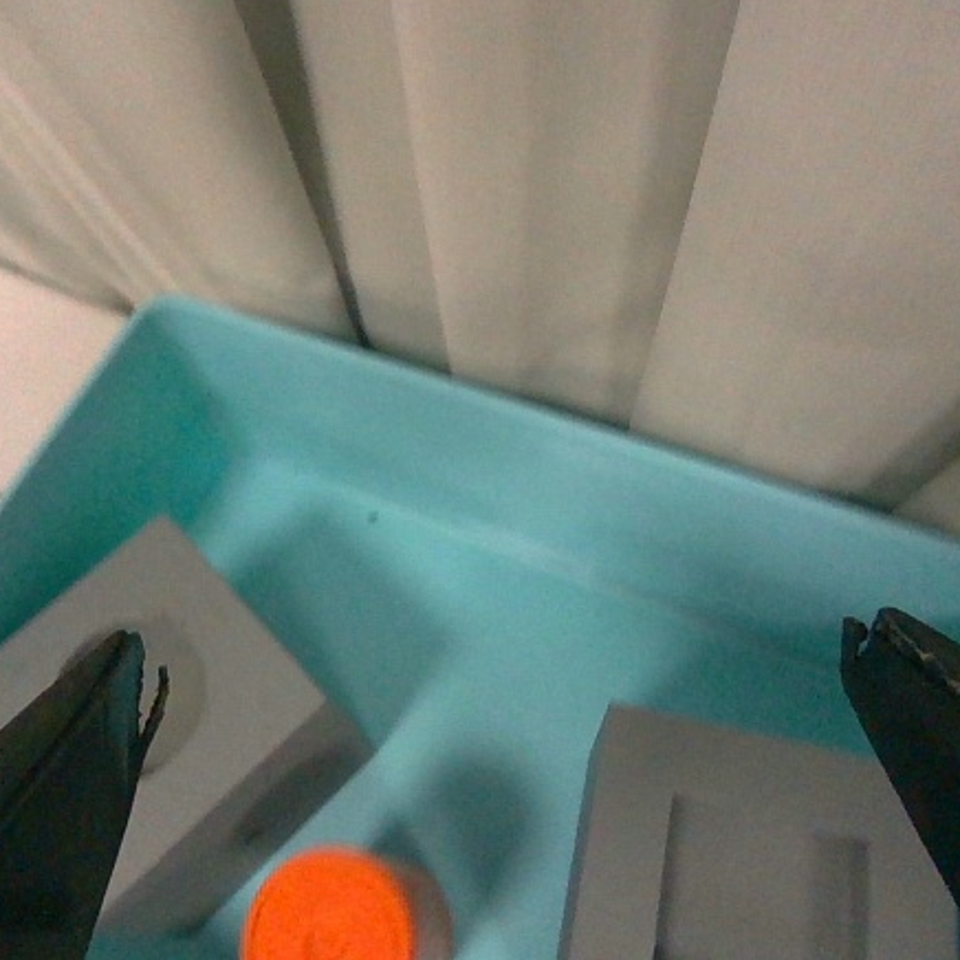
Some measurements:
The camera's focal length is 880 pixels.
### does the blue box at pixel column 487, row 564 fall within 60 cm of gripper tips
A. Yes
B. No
A.

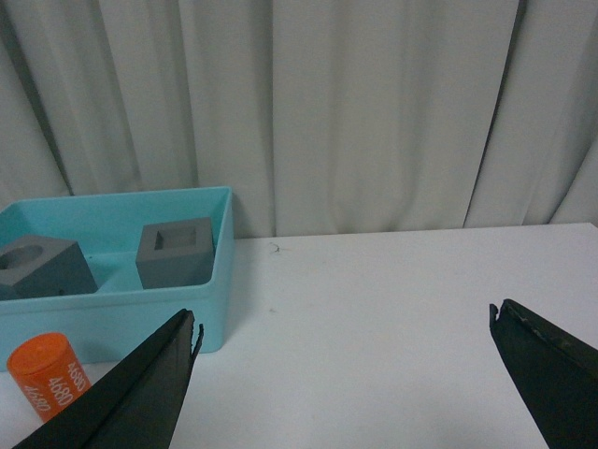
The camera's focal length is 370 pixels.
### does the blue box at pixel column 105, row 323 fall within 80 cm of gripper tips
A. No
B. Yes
B.

